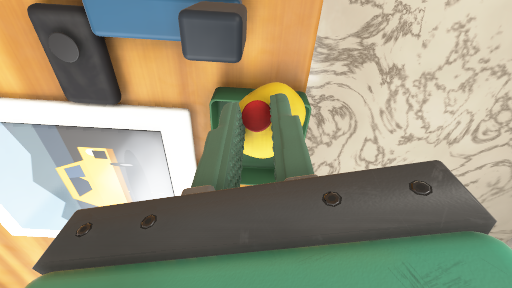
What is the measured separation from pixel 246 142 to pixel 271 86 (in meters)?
0.04

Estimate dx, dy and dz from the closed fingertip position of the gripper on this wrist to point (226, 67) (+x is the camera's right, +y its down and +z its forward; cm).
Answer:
(-4.3, -8.9, 18.4)

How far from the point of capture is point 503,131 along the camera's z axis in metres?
1.27

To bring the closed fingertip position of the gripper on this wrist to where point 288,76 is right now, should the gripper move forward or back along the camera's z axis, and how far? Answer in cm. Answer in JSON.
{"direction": "forward", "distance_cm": 19.0}

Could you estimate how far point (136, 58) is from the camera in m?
0.33

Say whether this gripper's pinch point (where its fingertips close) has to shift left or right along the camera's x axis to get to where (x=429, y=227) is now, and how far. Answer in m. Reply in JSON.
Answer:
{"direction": "right", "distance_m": 0.035}

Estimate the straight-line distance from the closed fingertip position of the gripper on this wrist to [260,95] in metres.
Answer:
0.01

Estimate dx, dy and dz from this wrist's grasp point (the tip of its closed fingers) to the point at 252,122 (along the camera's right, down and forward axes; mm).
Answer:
(-3, 7, -6)

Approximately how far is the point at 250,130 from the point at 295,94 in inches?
1.80

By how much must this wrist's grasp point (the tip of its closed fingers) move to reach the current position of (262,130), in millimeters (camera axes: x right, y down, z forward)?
(3, 12, -7)

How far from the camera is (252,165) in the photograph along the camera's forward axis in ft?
1.44

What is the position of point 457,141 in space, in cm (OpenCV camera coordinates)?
(113.5, -1.4, 131.6)

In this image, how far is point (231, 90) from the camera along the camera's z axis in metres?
0.34

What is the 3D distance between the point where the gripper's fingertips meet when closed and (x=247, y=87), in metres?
0.21

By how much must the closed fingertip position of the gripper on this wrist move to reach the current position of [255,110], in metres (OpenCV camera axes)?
(-0.001, 0.000, -0.006)

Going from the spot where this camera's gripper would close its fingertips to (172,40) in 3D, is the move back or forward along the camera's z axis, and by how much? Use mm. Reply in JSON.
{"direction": "forward", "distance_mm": 134}

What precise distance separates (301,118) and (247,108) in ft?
0.14

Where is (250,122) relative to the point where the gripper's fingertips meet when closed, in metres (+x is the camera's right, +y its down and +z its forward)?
(-0.004, 0.007, -0.005)

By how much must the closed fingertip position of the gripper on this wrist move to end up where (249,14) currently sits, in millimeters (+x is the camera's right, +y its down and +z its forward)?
(-9, -143, 144)

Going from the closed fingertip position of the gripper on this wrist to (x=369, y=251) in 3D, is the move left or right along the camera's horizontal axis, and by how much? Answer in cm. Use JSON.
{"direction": "right", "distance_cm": 2.2}
